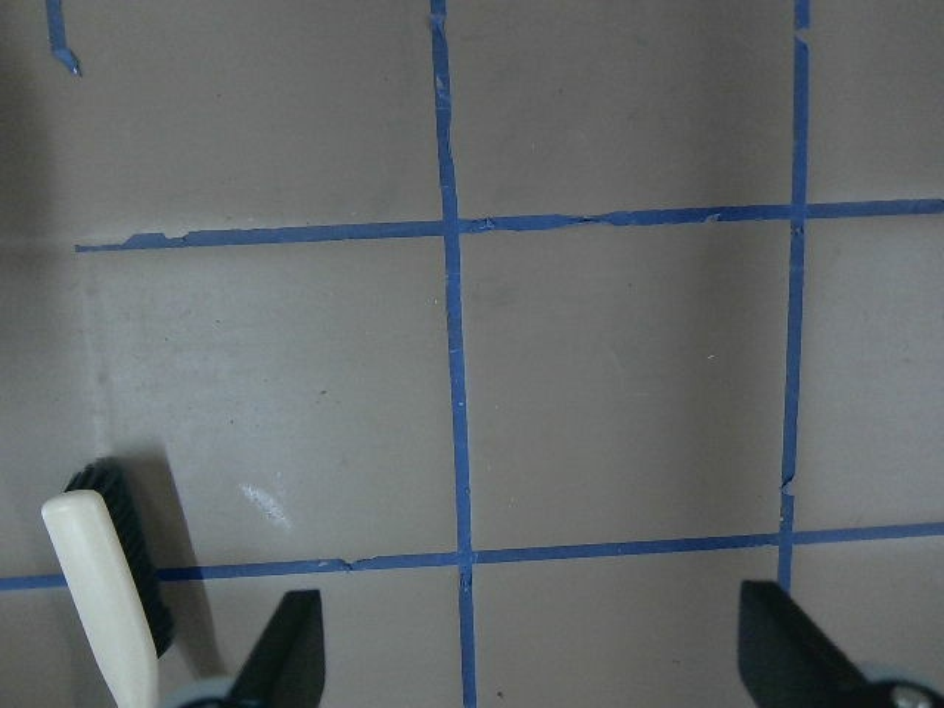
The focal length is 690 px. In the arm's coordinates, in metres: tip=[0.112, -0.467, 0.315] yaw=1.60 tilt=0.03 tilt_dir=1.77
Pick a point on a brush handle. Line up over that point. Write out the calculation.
Brush handle: pixel (80, 527)
Going straight down, the gripper lands at: (478, 388)
Gap right in the picture: about -0.253 m
Gap up in the picture: about -0.072 m
Picture right, in the arm's axes = (cos(yaw), sin(yaw)) = (cos(1.60), sin(1.60)) = (-0.029, 1.000)
Picture up, in the arm's axes = (-sin(yaw), cos(yaw)) = (-1.000, -0.029)
Move = gap right * picture right + gap up * picture up = -0.253 * (-0.029, 1.000) + (-0.072) * (-1.000, -0.029) = (0.079, -0.251) m
Target = tip + move = (0.112, -0.467) + (0.079, -0.251) = (0.191, -0.718) m
Distance to move = sqrt(0.079^2 + (-0.251)^2) = 0.263 m
Lined up already (within 0.02 m)? 0.263 >= 0.02, so no
